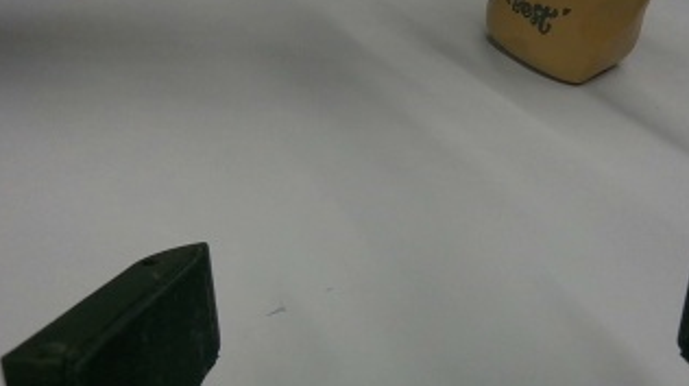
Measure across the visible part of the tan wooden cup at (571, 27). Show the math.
True size ≈ 8.1 cm
Endpoints: (487, 27), (639, 27)
Size in pixels = 639 - 487 = 152 px
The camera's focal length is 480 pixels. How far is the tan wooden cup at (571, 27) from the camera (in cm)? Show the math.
Depth = focal length × true size / size in pixels = 480 × 8.1 / 152 = 25.6 cm
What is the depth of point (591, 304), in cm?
16.9
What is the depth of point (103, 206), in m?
0.184
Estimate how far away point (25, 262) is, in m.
0.166
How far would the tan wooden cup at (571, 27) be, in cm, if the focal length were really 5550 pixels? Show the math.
Depth = focal length × true size / size in pixels = 5550 × 8.1 / 152 = 295.8 cm
